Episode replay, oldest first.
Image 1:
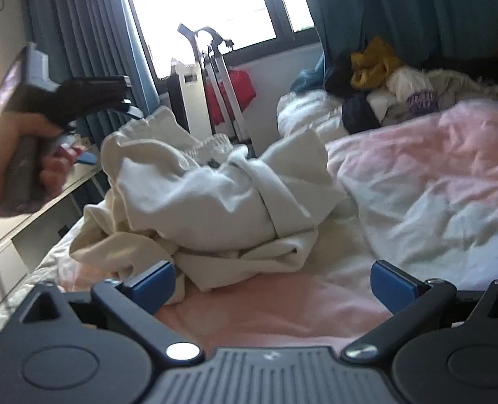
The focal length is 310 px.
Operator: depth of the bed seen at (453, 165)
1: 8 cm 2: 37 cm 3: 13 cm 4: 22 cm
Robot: 2
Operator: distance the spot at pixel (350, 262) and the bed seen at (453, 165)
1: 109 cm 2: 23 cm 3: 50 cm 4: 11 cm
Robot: 2
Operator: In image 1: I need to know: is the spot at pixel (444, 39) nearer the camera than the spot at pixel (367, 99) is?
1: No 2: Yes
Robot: 1
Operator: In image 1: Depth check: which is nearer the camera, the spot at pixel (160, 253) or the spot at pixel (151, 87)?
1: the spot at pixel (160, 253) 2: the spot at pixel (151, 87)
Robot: 1
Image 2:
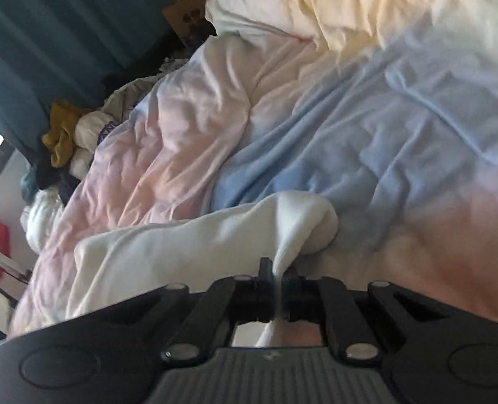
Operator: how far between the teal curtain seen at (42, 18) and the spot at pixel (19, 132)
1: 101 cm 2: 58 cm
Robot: 2
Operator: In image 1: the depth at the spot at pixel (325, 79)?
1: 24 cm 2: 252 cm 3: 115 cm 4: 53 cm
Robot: 3
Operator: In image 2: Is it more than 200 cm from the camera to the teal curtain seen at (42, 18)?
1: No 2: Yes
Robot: 1
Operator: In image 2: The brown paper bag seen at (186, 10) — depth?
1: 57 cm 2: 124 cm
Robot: 2
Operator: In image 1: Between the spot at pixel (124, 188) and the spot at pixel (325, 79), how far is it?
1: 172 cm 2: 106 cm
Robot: 2
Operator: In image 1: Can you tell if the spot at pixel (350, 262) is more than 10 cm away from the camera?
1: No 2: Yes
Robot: 2
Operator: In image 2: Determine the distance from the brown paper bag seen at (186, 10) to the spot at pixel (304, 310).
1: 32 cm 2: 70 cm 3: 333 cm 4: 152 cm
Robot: 4
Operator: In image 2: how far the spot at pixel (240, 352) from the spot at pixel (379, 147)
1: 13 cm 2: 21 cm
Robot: 2
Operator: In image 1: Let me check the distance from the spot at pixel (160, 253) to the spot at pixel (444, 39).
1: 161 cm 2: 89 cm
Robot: 1
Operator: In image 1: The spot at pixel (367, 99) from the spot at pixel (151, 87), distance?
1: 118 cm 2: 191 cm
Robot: 1
